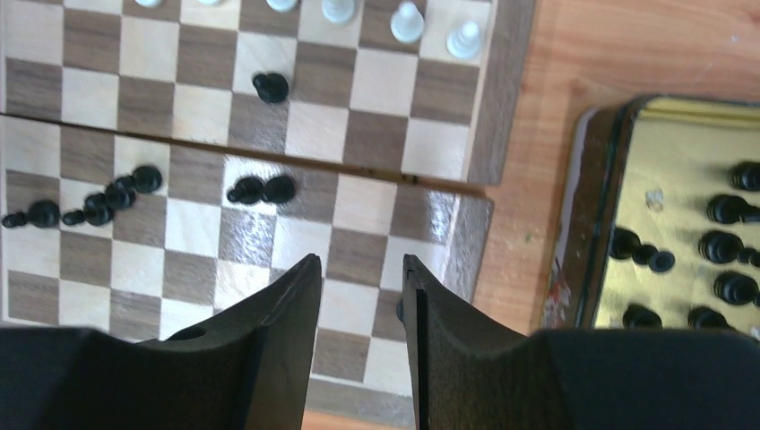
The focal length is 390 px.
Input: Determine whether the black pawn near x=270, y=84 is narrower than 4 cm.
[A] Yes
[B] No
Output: A
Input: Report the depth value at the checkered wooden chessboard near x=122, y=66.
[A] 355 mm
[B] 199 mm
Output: B
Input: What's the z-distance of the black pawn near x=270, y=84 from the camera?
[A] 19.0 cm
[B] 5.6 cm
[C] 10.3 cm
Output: A
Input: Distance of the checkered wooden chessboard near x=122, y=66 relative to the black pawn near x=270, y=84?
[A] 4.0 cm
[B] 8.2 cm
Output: B
